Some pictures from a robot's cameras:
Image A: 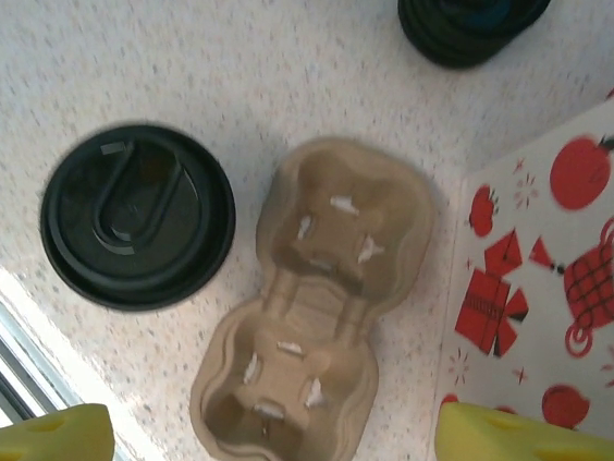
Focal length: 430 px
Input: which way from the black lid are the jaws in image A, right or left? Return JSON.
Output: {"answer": "right"}
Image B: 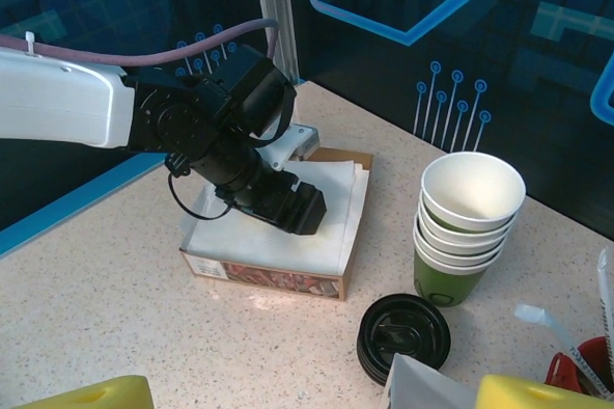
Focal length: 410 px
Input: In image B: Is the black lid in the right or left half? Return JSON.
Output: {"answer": "right"}
